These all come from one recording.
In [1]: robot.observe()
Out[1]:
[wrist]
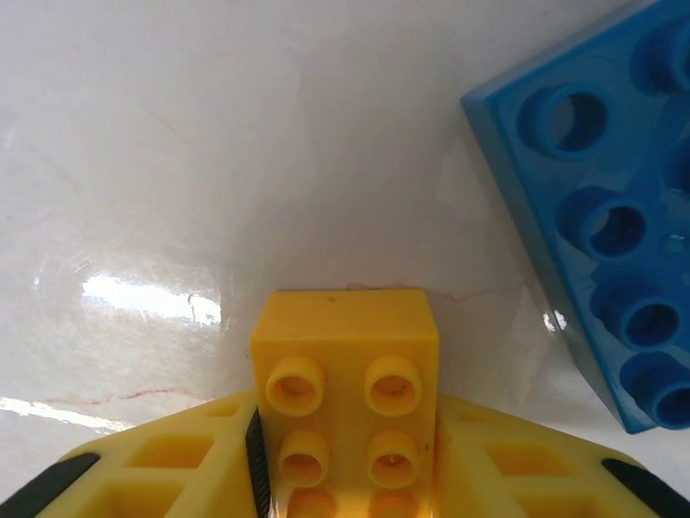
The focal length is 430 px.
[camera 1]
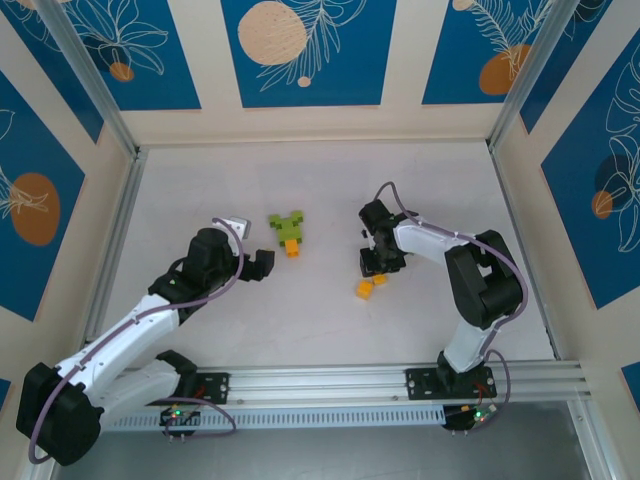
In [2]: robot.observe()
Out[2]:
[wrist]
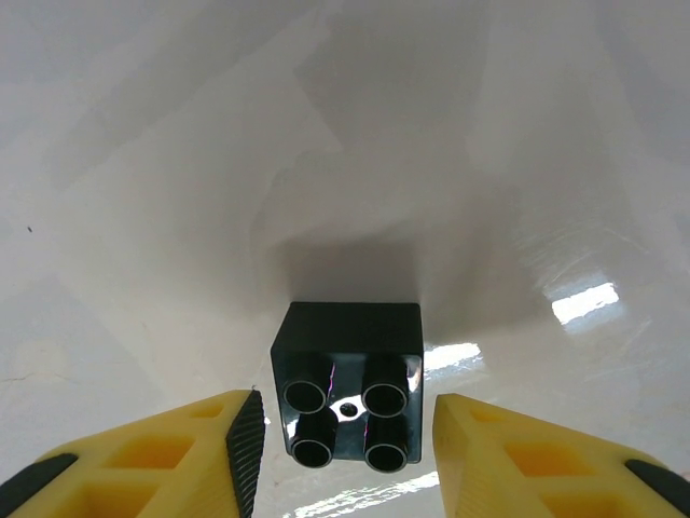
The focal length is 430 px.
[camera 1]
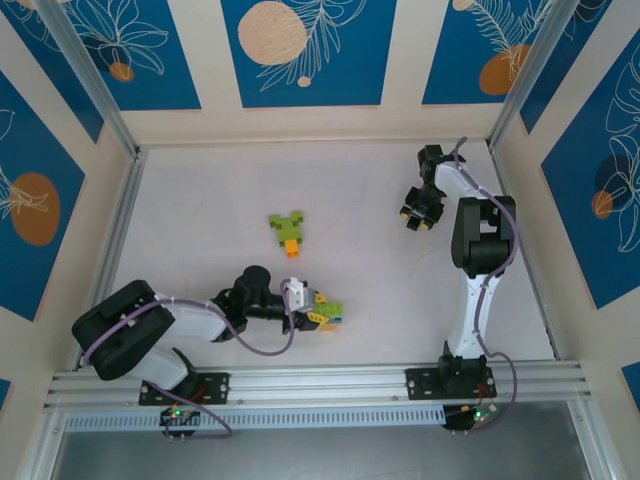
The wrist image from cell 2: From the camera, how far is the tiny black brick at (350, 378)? Around 3.4 inches.
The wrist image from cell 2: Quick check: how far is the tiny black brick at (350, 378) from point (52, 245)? Straight line: 3.2 inches.
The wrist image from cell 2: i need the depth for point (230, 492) Roughly 2.9 inches from the viewpoint.
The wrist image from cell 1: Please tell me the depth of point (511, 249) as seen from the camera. Roughly 3.2 inches from the viewpoint.
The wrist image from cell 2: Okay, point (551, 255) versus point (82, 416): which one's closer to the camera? Point (551, 255), by the look of it.
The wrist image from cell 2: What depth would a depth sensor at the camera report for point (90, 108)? About 3.5 inches from the camera.
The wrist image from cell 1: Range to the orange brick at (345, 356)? Close to 2.8 inches.
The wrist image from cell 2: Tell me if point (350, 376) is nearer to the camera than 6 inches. Yes.
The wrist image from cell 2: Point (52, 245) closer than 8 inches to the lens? Yes.
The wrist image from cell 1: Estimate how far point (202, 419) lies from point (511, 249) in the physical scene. Just about 2.6 inches.
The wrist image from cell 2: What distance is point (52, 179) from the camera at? Approximately 3.9 inches.
